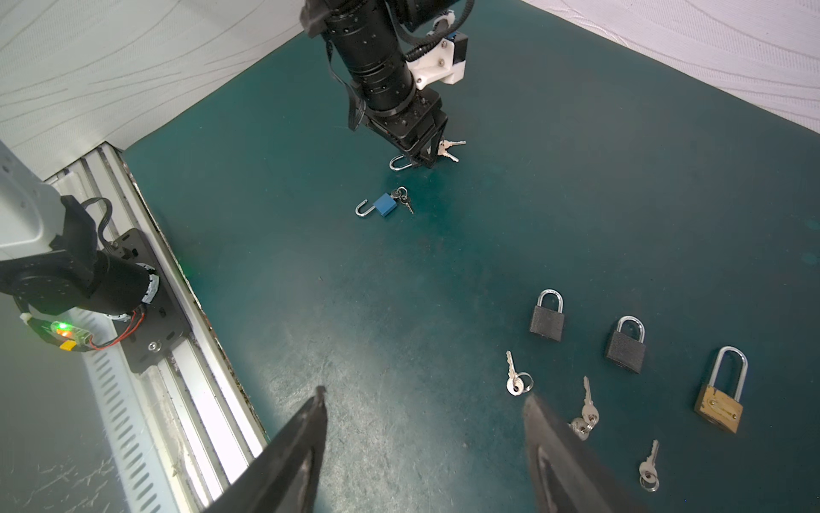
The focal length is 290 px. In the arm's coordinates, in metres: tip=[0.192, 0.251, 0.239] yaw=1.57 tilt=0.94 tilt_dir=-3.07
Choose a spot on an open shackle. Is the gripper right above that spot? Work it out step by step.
Open shackle: pixel (385, 205)
Where the gripper would land: (446, 405)
Offset right in the picture ≈ -0.071 m
Offset up in the picture ≈ 0.225 m
Picture right, in the arm's axes = (cos(yaw), sin(yaw)) = (cos(1.57), sin(1.57)) = (0.001, 1.000)
Picture up, in the arm's axes = (-sin(yaw), cos(yaw)) = (-1.000, 0.001)
Move = offset right * picture right + offset up * picture up = -0.071 * (0.001, 1.000) + 0.225 * (-1.000, 0.001) = (-0.225, -0.071) m
Target = tip + move = (0.192, 0.251) + (-0.225, -0.071) = (-0.033, 0.180) m
Length of the move = sqrt((-0.225)^2 + (-0.071)^2) = 0.236 m
Lined up (within 0.02 m)? 0.236 >= 0.02, so no
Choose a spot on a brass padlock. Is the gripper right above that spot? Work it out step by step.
Brass padlock: pixel (718, 406)
Where the gripper would land: (446, 405)
Offset right in the picture ≈ 0.247 m
Offset up in the picture ≈ -0.004 m
Picture right, in the arm's axes = (cos(yaw), sin(yaw)) = (cos(1.57), sin(1.57)) = (0.001, 1.000)
Picture up, in the arm's axes = (-sin(yaw), cos(yaw)) = (-1.000, 0.001)
Move = offset right * picture right + offset up * picture up = 0.247 * (0.001, 1.000) + (-0.004) * (-1.000, 0.001) = (0.004, 0.247) m
Target = tip + move = (0.192, 0.251) + (0.004, 0.247) = (0.196, 0.498) m
Length of the move = sqrt(0.004^2 + 0.247^2) = 0.247 m
Lined up (within 0.02 m)? 0.247 >= 0.02, so no
